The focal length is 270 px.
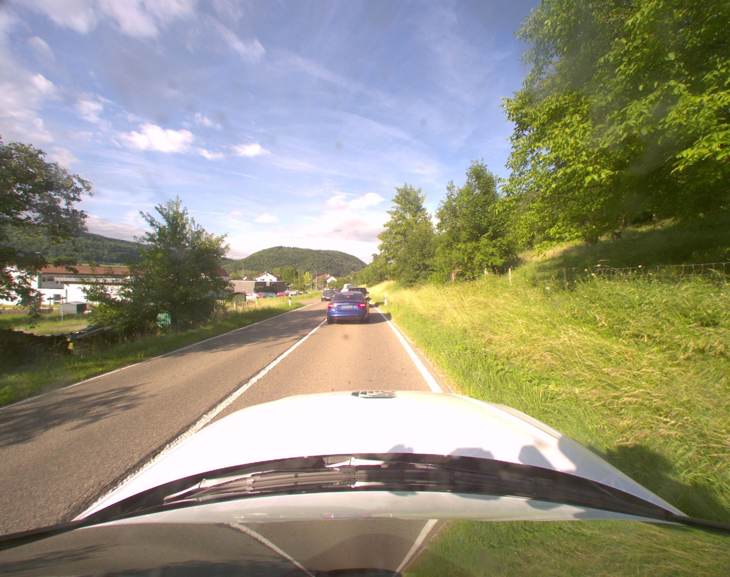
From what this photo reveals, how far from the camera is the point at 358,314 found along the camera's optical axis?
1096 cm

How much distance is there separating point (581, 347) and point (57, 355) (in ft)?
39.9

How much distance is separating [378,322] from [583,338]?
816cm

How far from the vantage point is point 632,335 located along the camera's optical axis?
4.76 m

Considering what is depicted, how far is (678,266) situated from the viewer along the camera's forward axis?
734 cm

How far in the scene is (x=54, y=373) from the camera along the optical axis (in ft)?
16.0

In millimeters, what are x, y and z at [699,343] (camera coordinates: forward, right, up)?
(3588, 4322, -727)

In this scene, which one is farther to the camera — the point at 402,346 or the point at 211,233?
the point at 211,233

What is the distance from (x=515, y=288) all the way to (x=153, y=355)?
1094cm

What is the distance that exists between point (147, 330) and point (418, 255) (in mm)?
22001

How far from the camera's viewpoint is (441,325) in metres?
9.31

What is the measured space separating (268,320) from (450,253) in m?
11.2

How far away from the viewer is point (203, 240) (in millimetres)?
10712

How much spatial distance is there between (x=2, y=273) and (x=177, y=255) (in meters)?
6.76

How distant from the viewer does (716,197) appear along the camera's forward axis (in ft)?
27.0

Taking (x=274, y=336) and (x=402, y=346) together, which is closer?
(x=402, y=346)

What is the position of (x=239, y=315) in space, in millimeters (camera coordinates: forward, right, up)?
(13395, -6398, -1399)

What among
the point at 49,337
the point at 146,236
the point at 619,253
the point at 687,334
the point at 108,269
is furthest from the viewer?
the point at 619,253

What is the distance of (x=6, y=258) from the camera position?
556cm

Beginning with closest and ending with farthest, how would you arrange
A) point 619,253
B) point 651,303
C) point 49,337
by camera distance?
point 651,303, point 49,337, point 619,253

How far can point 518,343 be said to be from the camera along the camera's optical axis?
5.25 m

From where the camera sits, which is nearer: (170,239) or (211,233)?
(170,239)

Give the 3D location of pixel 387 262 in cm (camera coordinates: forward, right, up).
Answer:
(3970, 256, 355)
